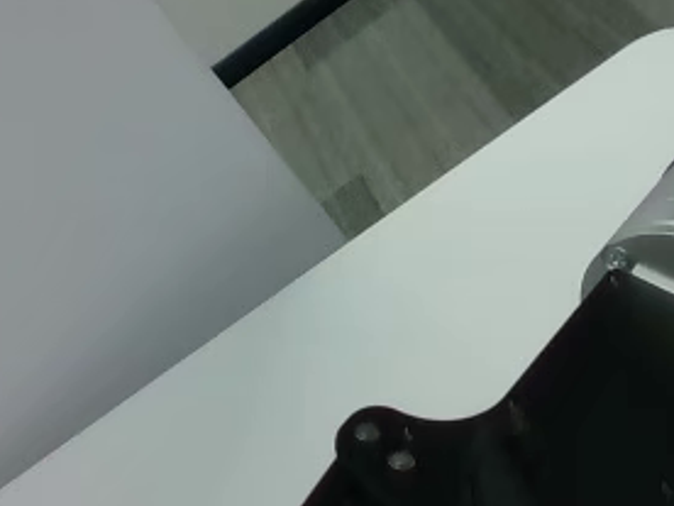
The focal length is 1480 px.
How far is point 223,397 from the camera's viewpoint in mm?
762

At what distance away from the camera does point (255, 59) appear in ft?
9.817

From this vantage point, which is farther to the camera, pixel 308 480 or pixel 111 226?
pixel 111 226

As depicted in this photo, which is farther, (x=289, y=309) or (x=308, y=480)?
(x=289, y=309)

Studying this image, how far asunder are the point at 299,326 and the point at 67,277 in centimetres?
13.0

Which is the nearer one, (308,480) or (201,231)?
(308,480)

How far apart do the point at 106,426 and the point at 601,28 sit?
1741 mm

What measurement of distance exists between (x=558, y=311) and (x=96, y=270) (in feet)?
0.879

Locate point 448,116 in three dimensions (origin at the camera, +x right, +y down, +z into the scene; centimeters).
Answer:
(18.6, -22.9, 249.0)

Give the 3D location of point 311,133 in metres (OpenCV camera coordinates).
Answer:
(-0.047, -0.222, 2.747)

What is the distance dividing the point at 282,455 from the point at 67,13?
239 mm

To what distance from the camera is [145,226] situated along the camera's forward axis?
31.28 inches

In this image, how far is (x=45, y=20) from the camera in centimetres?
72.2

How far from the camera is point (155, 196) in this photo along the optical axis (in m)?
0.788

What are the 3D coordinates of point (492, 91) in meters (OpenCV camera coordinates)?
(0.256, -0.267, 2.465)

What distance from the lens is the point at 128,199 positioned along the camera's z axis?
78.4cm

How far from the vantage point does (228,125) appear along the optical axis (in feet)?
2.567

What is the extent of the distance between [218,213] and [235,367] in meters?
0.089

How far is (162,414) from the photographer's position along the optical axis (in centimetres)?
78.4

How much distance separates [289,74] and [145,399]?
222.8cm

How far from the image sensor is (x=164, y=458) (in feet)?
2.473
